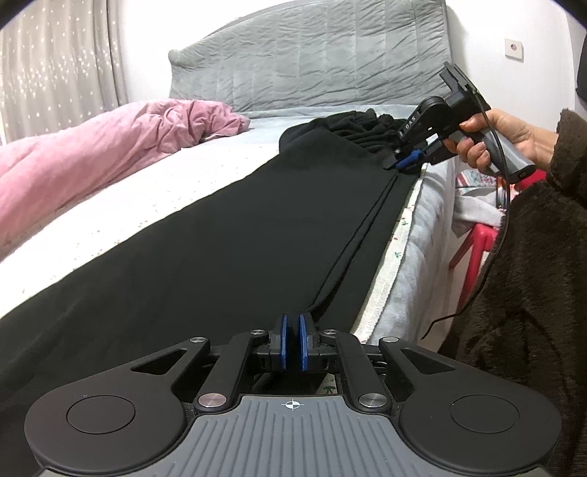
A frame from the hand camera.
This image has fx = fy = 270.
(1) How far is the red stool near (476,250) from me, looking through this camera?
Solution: approx. 49.0 cm
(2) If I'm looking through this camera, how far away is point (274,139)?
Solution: approx. 74.1 cm
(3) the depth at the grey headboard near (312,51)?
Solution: approx. 98.6 cm
